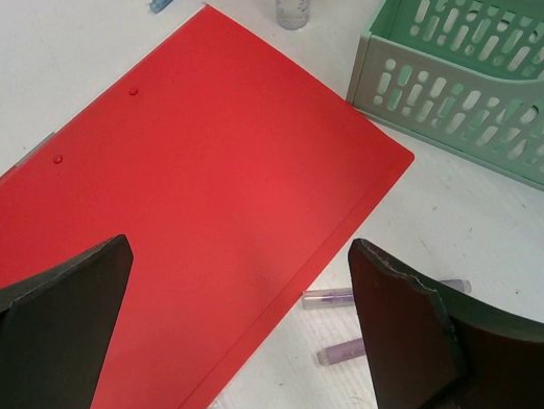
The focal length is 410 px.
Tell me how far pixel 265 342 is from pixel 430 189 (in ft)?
0.575

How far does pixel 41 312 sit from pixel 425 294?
86 mm

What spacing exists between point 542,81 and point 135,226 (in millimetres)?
290

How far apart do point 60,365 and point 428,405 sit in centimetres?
8.4

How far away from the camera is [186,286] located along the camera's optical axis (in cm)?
30.2

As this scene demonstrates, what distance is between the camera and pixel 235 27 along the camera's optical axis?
0.376 meters

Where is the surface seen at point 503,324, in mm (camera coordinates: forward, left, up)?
(76, -42, -22)

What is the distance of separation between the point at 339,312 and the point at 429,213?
105 mm

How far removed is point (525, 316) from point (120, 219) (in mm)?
307

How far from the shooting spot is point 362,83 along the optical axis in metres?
0.322

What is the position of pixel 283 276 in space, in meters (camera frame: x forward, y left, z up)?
(0.306, -0.008, -0.054)

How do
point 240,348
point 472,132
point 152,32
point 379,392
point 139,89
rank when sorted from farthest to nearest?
point 152,32 > point 139,89 > point 472,132 > point 240,348 > point 379,392

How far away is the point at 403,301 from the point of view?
0.100m

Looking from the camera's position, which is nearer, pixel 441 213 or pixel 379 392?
pixel 379 392

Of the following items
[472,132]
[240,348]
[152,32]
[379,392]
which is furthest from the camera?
[152,32]

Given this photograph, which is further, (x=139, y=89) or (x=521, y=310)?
(x=139, y=89)

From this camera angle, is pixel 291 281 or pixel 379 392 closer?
pixel 379 392

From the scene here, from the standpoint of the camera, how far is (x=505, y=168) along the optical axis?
0.327 m

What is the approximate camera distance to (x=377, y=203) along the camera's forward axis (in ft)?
1.073

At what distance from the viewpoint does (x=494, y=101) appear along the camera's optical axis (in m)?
0.284

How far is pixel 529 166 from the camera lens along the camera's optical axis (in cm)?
31.1

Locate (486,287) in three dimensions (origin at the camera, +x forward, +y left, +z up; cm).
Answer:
(30.2, -15.5, -6.0)

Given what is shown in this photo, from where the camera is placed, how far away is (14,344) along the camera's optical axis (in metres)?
0.077
